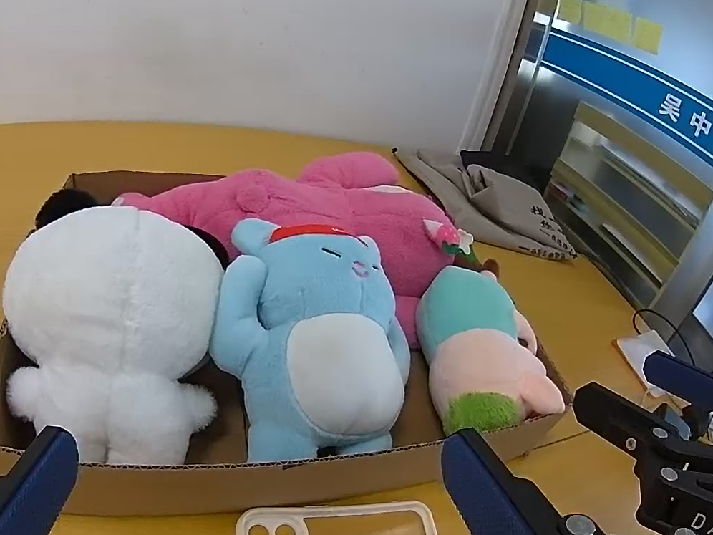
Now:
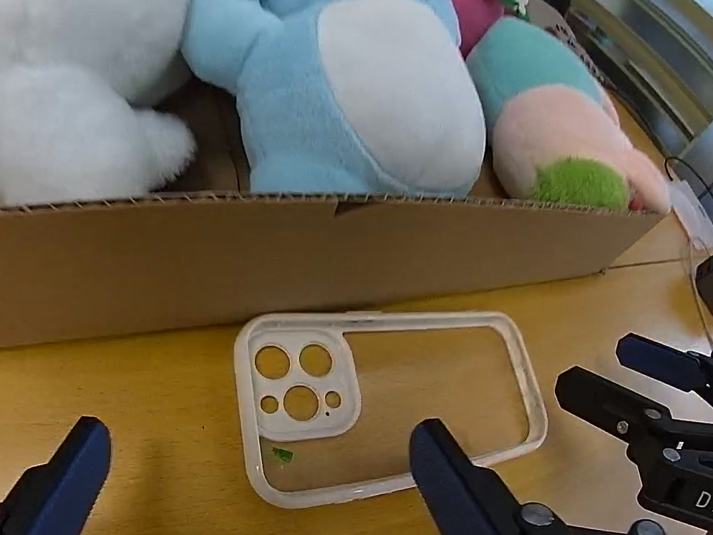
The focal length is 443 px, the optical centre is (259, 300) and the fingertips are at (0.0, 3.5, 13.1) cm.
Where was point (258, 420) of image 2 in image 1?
out of view
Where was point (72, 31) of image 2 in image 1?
[149, 357]
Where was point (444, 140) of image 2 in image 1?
[362, 410]
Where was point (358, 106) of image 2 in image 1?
[307, 399]
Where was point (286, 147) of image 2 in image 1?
[267, 420]
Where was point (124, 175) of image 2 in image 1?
[178, 433]
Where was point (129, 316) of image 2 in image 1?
[176, 507]
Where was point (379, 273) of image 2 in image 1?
[325, 487]
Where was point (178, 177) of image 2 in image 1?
[207, 427]
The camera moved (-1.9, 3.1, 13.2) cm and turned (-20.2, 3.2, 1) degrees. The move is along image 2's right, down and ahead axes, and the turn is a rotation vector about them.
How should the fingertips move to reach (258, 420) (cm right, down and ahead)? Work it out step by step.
Match in image 1: out of view, so can't triangulate
Estimated depth ≈ 15.9 cm
Right of the camera = (x − centre x) × depth ÷ focal length = (258 − 259) × 15.9 ÷ 443 = 0.0 cm
Down from the camera = (y − centre y) × depth ÷ focal length = (420 − 300) × 15.9 ÷ 443 = 4.3 cm
From the fingertips = (right, down, depth) − fingertips = (0.0, 4.3, 15.9) − (0.0, 3.5, 13.1) = (0.0, 0.8, 2.8) cm
If I closed now, would that point be between the fingertips? no
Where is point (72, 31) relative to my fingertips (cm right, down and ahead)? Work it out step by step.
Match in image 1: (149, 357)
Lens distortion: too large to triangulate
Estimated depth ≈ 11.1 cm
Right of the camera ≈ -5.9 cm
Down from the camera ≈ -8.5 cm
From the fingertips = (right, down, depth) − fingertips = (-5.9, -8.5, 11.1) − (0.0, 3.5, 13.1) = (-5.9, -12.0, -2.0) cm
If I closed now, would that point be between the fingertips? no
